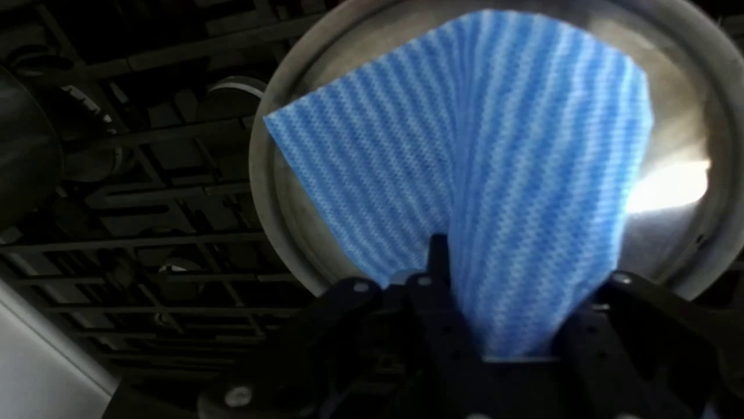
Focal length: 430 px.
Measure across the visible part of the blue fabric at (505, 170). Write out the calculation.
Actual size ≈ 11.5 cm
Opposite edges: (355, 265), (646, 82)
Apparent size = √((646 − 355)² + (265 − 82)²) = 344 px
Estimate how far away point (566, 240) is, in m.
0.114
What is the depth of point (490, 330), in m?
0.117
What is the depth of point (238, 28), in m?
0.259
